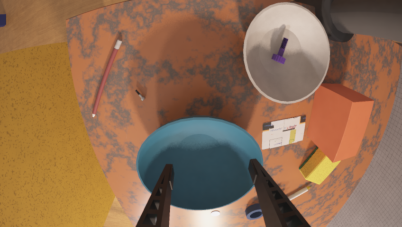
What is the full left/right, up/down, forward/back move of the jaws toward the bolt at column 140, row 95? I need it in centimeters. Round it. Reply in plain English.
In the tool frame, the bolt at column 140, row 95 is offset from the fingertips by 9 cm left, 2 cm up and 12 cm forward.

which way to nudge the arm for the box at column 339, row 120, left or right
Reply in plain English.
From the hand's current position, the box at column 339, row 120 is to the right.

In the wrist cam, what up/down offset separates the end effector's pointing axis from the sponge at column 317, row 166? I need it in centimeters. Round it. Reply in plain English.
For the arm to point straight at the sponge at column 317, row 166, its up/down shift in the gripper's own frame is 11 cm down.

Tell me the distance from the camera to the bowl at column 200, row 161. I need it in centimeters. Round it. Reply in plain English.
The bowl at column 200, row 161 lies at roughly 28 cm from the camera.

How far ahead of the fingertips, along the approach axis, is the box at column 339, row 120? I need it in centimeters. Round it. Reply in plain English.
The forward offset of the box at column 339, row 120 from the gripper's fingertips along the tool axis is 5 cm.

